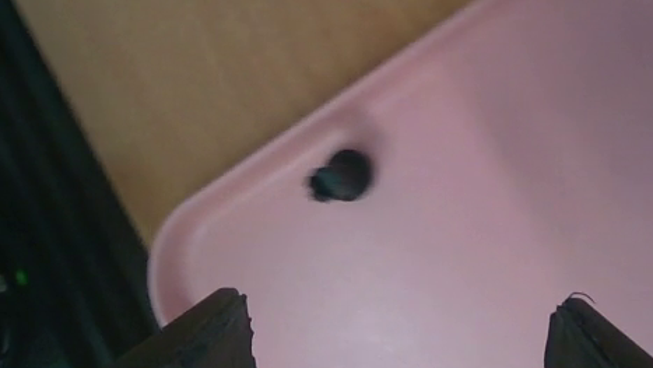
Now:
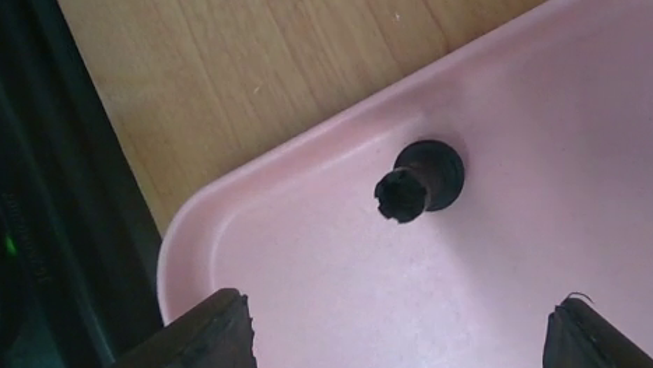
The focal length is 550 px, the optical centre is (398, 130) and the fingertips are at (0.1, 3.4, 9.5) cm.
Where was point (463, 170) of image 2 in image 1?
[376, 167]
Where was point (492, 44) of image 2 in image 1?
[386, 74]
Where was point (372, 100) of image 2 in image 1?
[303, 123]
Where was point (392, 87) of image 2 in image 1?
[316, 112]
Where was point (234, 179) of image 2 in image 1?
[203, 195]
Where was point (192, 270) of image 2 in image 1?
[177, 276]
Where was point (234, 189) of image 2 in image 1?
[204, 204]
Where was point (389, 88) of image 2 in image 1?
[314, 113]
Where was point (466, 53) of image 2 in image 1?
[368, 83]
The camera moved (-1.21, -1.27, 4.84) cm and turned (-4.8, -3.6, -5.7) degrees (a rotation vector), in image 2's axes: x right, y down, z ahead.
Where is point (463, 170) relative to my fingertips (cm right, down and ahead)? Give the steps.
Match in image 1: (376, 167)
Lens distortion: small
Corrected for the turn = (376, 167) rotated by (4.8, 3.6, 5.7) degrees = (409, 120)
Parallax in x = 409 - 463 = -54 px
Pixels from centre = 409 - 398 = 11 px
Depth = (focal length × move right - pixels from centre × move ahead) / parallax = (550 × (-1.21) - 11 × 4.84) / (-54) = (-665.5 - 53.24) / (-54) = -718.74 / (-54) = 13.3 cm
Right of the camera = (x - centre x) × depth / focal length = (463 - 398) × 13.3 / 550 = 1.6 cm
Down from the camera = (y - centre y) × depth / focal length = (170 - 130) × 13.3 / 550 = 1.0 cm
Offset = (right, down, depth) - fingertips = (1.6, 1.0, 13.3) - (0.1, 3.4, 9.5) = (1.5, -2.4, 3.8) cm
Would closing now pinch that exact spot? no
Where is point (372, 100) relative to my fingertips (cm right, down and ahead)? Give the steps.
Match in image 1: (303, 123)
Lens distortion: small
Corrected for the turn = (303, 123) rotated by (4.8, 3.6, 5.7) degrees = (341, 69)
Parallax in x = 341 - 372 = -31 px
Pixels from centre = 341 - 398 = -57 px
Depth = (focal length × move right - pixels from centre × move ahead) / parallax = (550 × (-1.21) - (-57) × 4.84) / (-31) = (-665.5 - (-275.88)) / (-31) = -389.62 / (-31) = 12.6 cm
Right of the camera = (x - centre x) × depth / focal length = (372 - 398) × 12.6 / 550 = -0.6 cm
Down from the camera = (y - centre y) × depth / focal length = (100 - 130) × 12.6 / 550 = -0.7 cm
Offset = (right, down, depth) - fingertips = (-0.6, -0.7, 12.6) - (0.1, 3.4, 9.5) = (-0.7, -4.1, 3.1) cm
Would closing now pinch that exact spot? no
